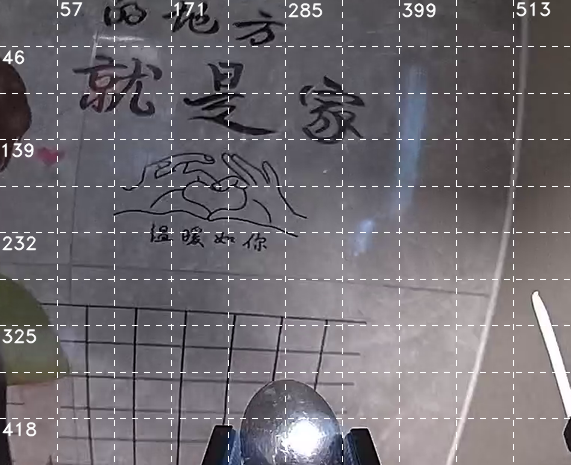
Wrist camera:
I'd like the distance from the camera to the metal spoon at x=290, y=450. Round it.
0.12m
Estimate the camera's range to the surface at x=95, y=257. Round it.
0.34m
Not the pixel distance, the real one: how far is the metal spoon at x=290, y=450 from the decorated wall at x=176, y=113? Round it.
0.28m
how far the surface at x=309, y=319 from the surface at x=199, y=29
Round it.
0.26m
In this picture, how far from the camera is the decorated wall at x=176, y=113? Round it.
0.34m
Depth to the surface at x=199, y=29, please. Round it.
0.34m
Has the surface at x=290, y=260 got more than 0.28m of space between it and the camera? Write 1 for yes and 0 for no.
1
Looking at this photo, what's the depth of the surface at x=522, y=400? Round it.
0.38m
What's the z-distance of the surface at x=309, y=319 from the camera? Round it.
0.39m
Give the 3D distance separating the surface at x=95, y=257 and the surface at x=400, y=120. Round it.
0.28m
